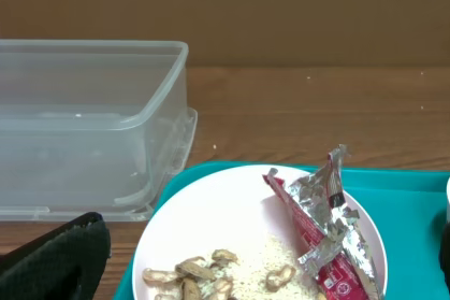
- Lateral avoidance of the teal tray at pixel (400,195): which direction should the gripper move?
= left
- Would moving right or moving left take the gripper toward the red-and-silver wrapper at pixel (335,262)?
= right
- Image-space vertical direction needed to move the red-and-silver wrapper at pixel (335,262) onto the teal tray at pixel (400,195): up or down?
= up
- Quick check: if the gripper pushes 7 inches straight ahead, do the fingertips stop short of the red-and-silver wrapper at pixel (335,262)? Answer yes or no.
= No
